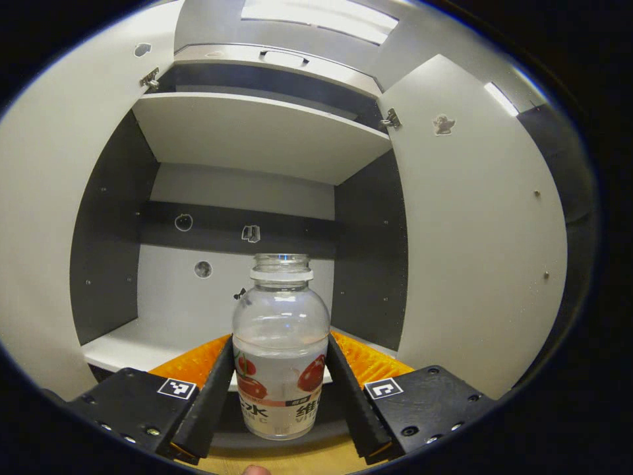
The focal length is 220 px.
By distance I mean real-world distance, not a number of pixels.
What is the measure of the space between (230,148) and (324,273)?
390 mm

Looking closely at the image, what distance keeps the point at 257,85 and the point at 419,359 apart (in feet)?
2.131

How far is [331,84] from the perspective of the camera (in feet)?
1.138

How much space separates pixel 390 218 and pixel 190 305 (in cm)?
44.7

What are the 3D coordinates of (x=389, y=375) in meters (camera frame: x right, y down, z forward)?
(0.041, 0.079, 0.081)

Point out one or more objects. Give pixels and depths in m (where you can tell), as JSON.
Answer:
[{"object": "shelf", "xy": [138, 344], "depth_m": 0.206}, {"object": "wooden table", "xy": [283, 462]}, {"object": "bottle", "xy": [281, 349], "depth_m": 0.093}]

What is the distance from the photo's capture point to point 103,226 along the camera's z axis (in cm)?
18.4

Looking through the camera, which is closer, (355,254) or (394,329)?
(394,329)

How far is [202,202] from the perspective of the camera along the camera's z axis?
0.406 meters

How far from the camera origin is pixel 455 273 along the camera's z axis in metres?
0.224

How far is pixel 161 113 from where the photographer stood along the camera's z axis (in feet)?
0.718

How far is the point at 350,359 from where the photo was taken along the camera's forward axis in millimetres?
102

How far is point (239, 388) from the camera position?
0.323 ft

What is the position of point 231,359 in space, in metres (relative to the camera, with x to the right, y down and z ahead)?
(-0.050, 0.088, 0.104)

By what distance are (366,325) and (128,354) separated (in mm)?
415

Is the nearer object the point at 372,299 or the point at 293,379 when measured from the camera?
the point at 293,379

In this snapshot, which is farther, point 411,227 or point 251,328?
point 411,227

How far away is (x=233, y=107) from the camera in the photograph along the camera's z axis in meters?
0.252
